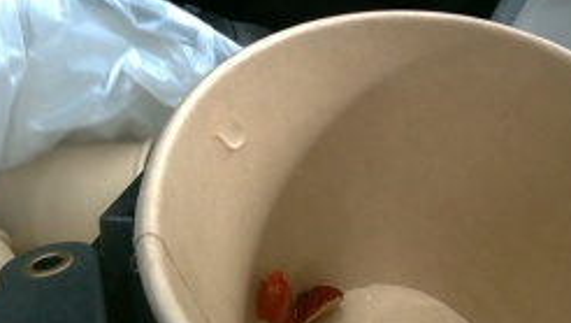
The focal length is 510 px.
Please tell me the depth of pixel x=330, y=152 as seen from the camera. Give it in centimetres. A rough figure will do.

~11 cm

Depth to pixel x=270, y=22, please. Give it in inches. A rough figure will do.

~66 in

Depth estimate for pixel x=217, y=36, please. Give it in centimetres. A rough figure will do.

~25 cm

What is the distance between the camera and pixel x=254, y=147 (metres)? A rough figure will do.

~0.09 m

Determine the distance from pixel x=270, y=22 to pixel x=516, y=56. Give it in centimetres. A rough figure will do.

~164 cm

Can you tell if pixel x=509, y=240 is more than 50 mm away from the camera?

yep

